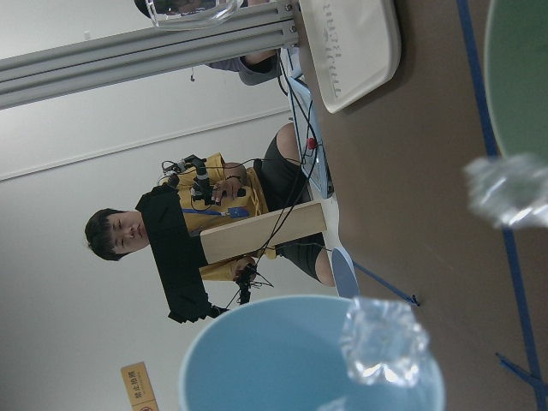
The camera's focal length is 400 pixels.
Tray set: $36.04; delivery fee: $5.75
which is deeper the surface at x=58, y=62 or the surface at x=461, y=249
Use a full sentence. Looking at the surface at x=58, y=62 and the surface at x=461, y=249, the one further back is the surface at x=58, y=62.
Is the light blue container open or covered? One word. Open
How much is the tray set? The tray set costs $36.04.
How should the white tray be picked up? Grip it by its rim and keep it level as you lift.
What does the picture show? A sideways view of a brown tabletop with blue tape, a light blue container, a green one, clear crumpled-looking pieces and a white tray, with a person in a yellow top sitting beyond it.
